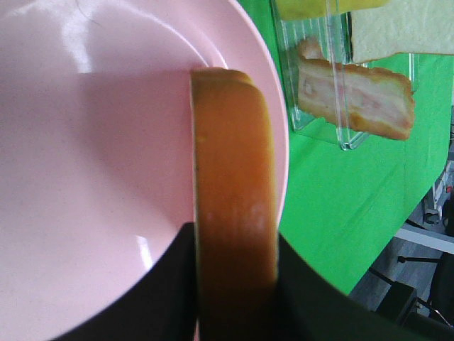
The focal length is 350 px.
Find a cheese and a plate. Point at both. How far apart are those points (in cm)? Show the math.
Cheese: pixel (235, 185), depth ≈ 7.4 cm
Plate: pixel (96, 147), depth ≈ 16.4 cm
Difference across the image ≈ 6.3 cm
Depth difference = 16.4 - 7.4 = 9.0 cm
Distance = √(difference across the image² + depth difference²) = √(6.3² + 9.0²) = 11.0 cm
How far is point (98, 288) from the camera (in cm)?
17.6
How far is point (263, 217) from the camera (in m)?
0.075
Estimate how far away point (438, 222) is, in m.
2.811
